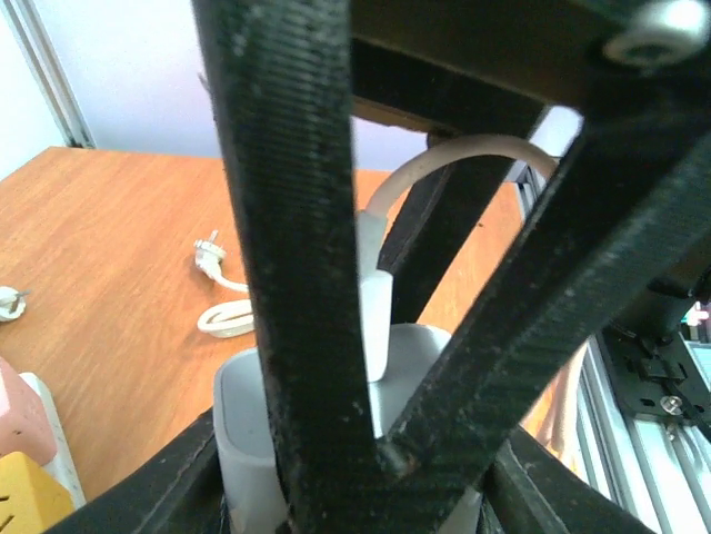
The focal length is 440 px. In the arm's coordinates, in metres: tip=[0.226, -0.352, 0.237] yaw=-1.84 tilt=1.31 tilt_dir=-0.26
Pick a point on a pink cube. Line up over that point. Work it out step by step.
Pink cube: pixel (26, 431)
Going straight down, the gripper lands at: (354, 417)
Error right in the picture ≈ -0.202 m
Error up in the picture ≈ 0.076 m (as if seen from straight overhead; perspective puts the point's pixel below the landing spot)
Picture right, in the arm's axes = (cos(yaw), sin(yaw)) = (cos(-1.84), sin(-1.84)) = (-0.266, -0.964)
Picture up, in the arm's axes = (-sin(yaw), cos(yaw)) = (0.964, -0.266)
Move = error right · picture right + error up · picture up = -0.202 · (-0.266, -0.964) + 0.076 · (0.964, -0.266) = (0.127, 0.175) m
Goal = tip + move = (0.226, -0.352) + (0.127, 0.175) = (0.353, -0.177) m
Distance to move = √(0.127² + 0.175²) = 0.216 m
Lined up before moving (within 0.02 m)? 0.216 ≥ 0.02, so no
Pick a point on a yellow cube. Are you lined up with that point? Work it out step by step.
Yellow cube: pixel (36, 501)
Going straight down, the gripper lands at: (354, 417)
Error right in the picture ≈ -0.160 m
Error up in the picture ≈ 0.032 m (as if seen from straight overhead; perspective puts the point's pixel below the landing spot)
Picture right, in the arm's axes = (cos(yaw), sin(yaw)) = (cos(-1.84), sin(-1.84)) = (-0.266, -0.964)
Picture up, in the arm's axes = (-sin(yaw), cos(yaw)) = (0.964, -0.266)
Move = error right · picture right + error up · picture up = -0.160 · (-0.266, -0.964) + 0.032 · (0.964, -0.266) = (0.073, 0.146) m
Goal = tip + move = (0.226, -0.352) + (0.073, 0.146) = (0.299, -0.206) m
Distance to move = √(0.073² + 0.146²) = 0.163 m
Lined up (within 0.02 m)? 0.163 ≥ 0.02, so no
